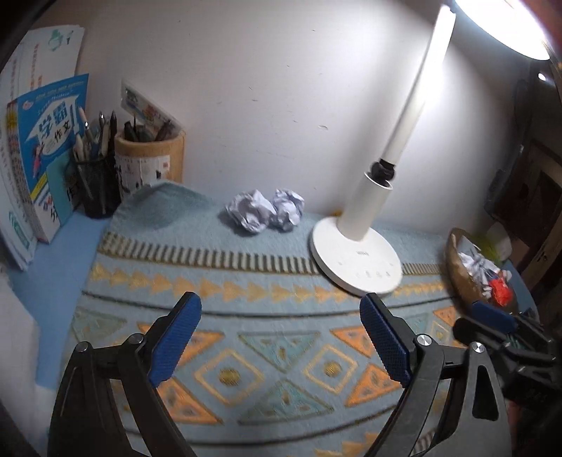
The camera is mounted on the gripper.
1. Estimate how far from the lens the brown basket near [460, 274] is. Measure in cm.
about 27.2 cm
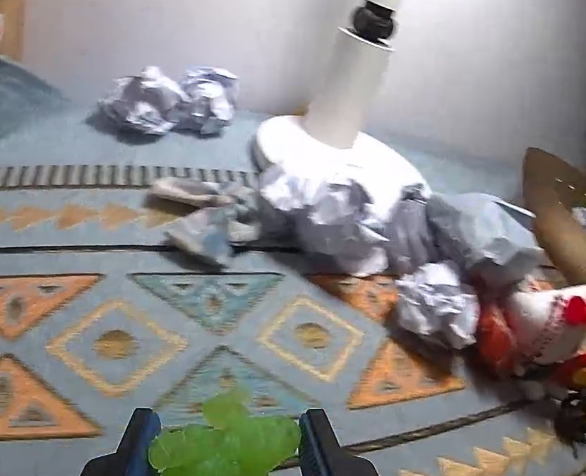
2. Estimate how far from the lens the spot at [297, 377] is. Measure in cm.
about 19.9 cm
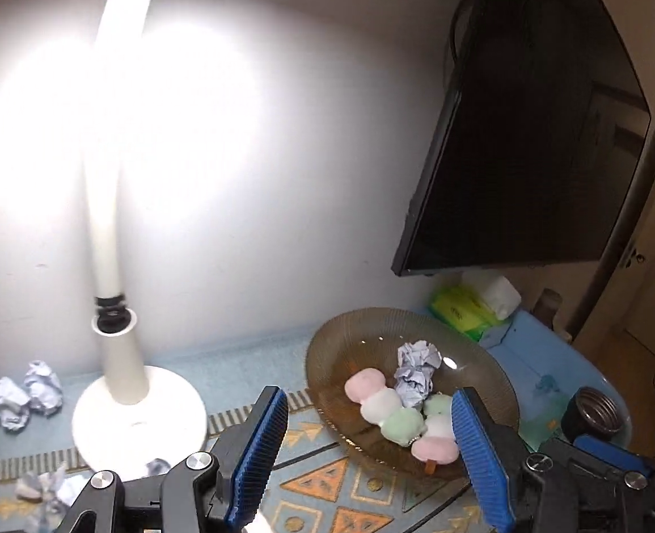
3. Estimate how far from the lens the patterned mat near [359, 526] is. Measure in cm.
about 26.5 cm
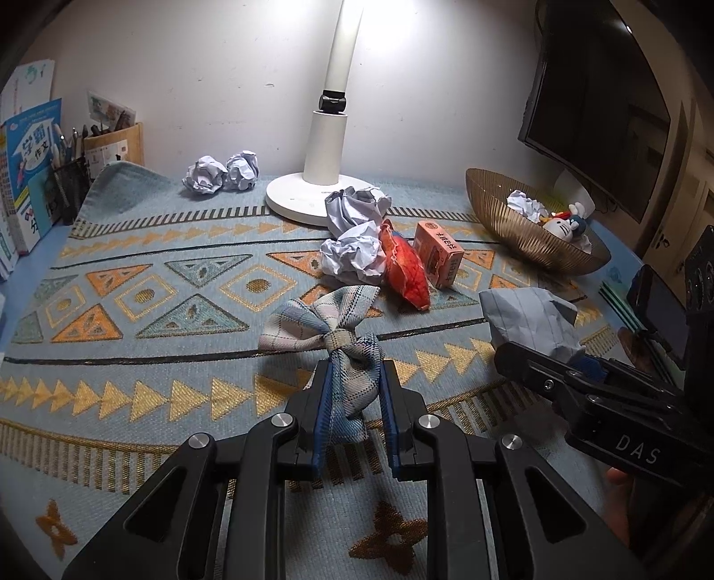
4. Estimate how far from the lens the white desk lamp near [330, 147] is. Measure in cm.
about 31.5 cm
